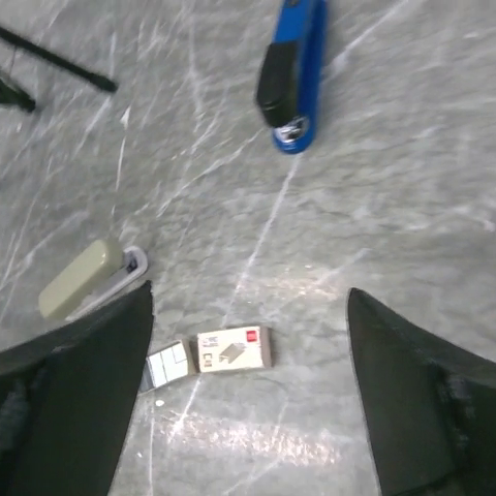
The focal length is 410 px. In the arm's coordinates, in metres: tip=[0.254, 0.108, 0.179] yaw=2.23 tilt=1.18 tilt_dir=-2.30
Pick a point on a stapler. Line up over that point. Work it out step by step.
Stapler: pixel (290, 72)
Spot straight below the gripper: (352, 326)
Gap right in the picture: about -0.022 m
Gap up in the picture: about 0.183 m
Picture right, in the arm's axes = (cos(yaw), sin(yaw)) = (cos(2.23), sin(2.23)) = (-0.612, 0.790)
Picture up, in the arm's axes = (-sin(yaw), cos(yaw)) = (-0.790, -0.612)
Move = gap right * picture right + gap up * picture up = -0.022 * (-0.612, 0.790) + 0.183 * (-0.790, -0.612) = (-0.131, -0.129) m
Goal = tip + move = (0.254, 0.108) + (-0.131, -0.129) = (0.123, -0.021) m
Distance to move = sqrt((-0.131)^2 + (-0.129)^2) = 0.184 m
Lined up already (within 0.02 m)? 0.184 >= 0.02, so no
